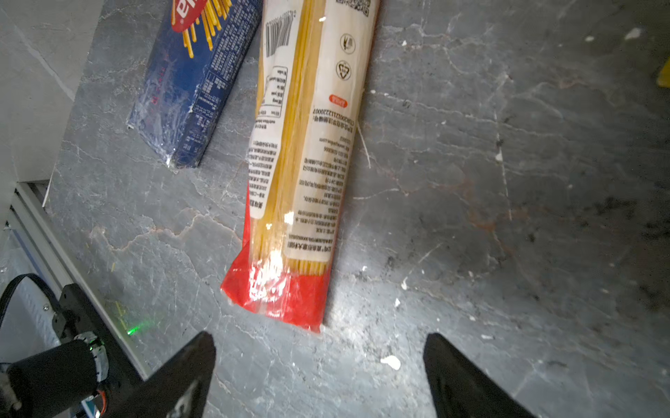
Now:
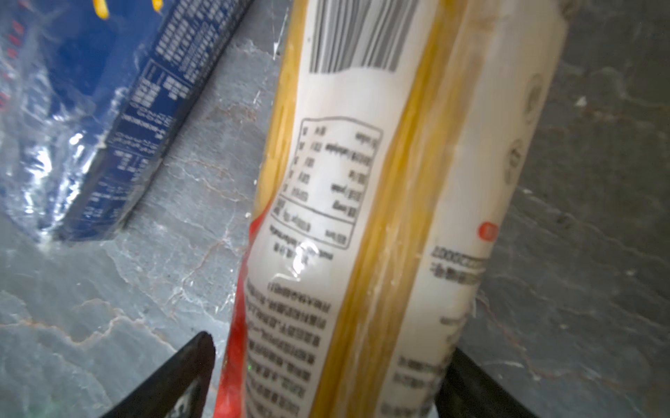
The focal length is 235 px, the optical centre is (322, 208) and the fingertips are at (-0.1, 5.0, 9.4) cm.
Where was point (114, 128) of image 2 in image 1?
[196, 102]
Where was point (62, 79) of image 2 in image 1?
[177, 85]
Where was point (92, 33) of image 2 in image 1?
[188, 65]
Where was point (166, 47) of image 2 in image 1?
[214, 64]
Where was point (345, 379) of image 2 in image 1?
[283, 171]
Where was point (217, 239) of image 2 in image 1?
[242, 159]
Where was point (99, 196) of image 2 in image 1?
[189, 138]
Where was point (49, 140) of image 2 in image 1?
[171, 112]
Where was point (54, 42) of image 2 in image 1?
[175, 71]
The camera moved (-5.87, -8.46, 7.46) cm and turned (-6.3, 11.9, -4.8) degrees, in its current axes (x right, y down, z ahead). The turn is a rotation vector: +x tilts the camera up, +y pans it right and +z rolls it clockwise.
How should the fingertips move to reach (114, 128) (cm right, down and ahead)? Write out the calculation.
Match in image 1: (196, 102)
Lens distortion: small, but non-square pixels can throw off triangulation
Estimated depth ≈ 8.4 cm
Right of the camera ≈ -7.4 cm
Down from the camera ≈ -2.7 cm
From the fingertips = (right, down, depth) - fingertips = (-7.4, -2.7, 8.4) - (-0.1, 5.0, 9.4) = (-7.3, -7.7, -1.0) cm
Would closing now pinch that exact spot? no
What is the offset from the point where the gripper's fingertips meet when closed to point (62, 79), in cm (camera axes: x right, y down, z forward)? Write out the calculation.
Match in image 1: (177, 85)
Lens distortion: small, but non-square pixels can throw off triangulation
Estimated depth ≈ 7.9 cm
Right of the camera ≈ -8.8 cm
Down from the camera ≈ -4.1 cm
From the fingertips = (right, down, depth) - fingertips = (-8.8, -4.1, 7.9) - (-0.1, 5.0, 9.4) = (-8.7, -9.1, -1.5) cm
Would closing now pinch that exact spot? no
